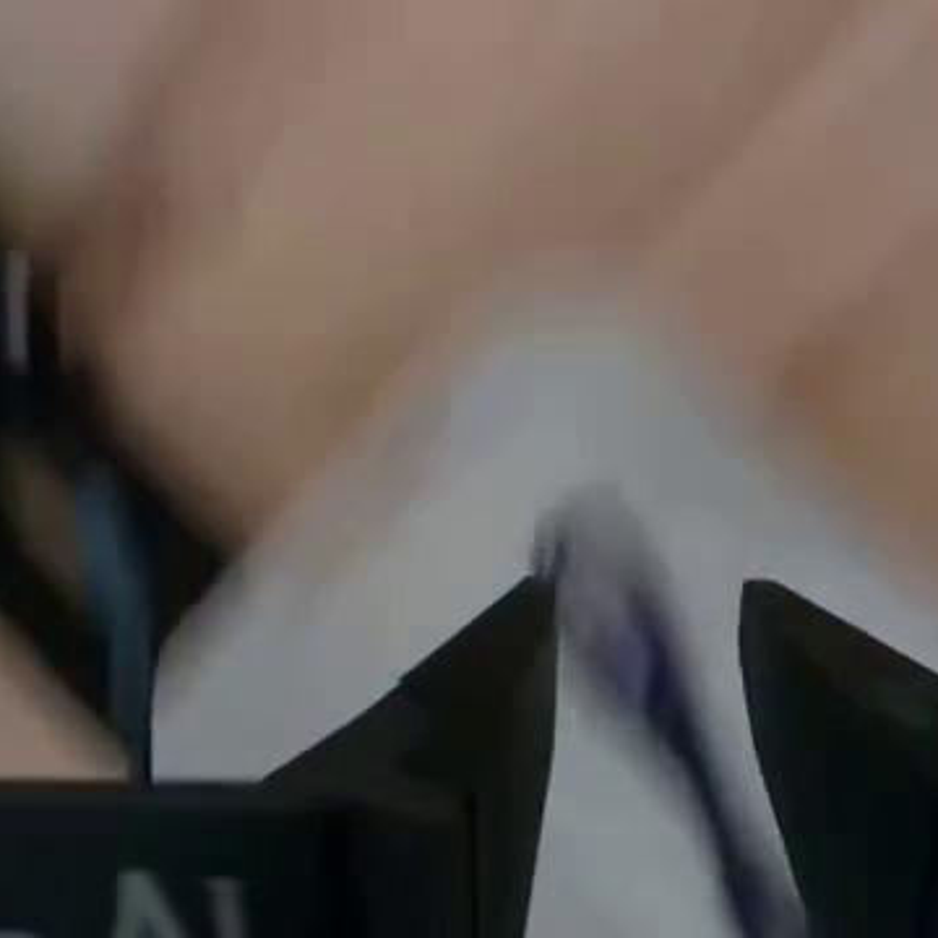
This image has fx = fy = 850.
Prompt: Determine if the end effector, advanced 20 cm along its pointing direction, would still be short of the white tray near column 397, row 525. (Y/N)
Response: N

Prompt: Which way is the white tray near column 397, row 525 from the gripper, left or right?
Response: It's left for the white tray near column 397, row 525.

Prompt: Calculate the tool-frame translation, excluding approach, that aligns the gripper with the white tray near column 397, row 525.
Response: You'd move 6.4 cm to the left and 4.1 cm down.

